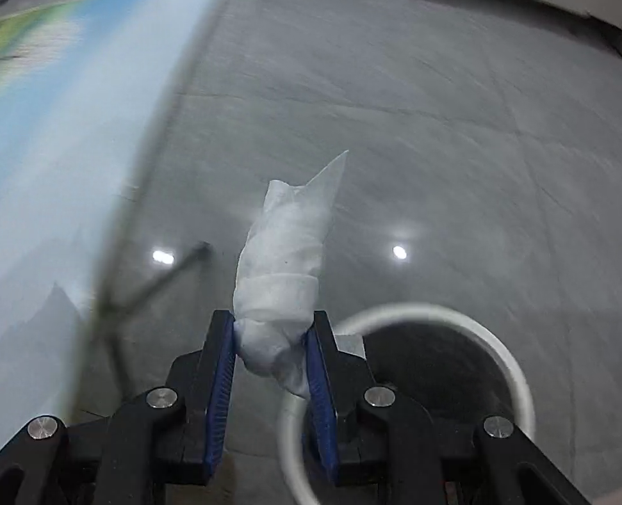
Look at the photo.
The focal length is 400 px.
- the tissue wad distance from lens: 11.5 cm
- point (321, 166) behind the bin at (519, 374) (depth): 47.4 cm
- table (x, y): (19, 226)
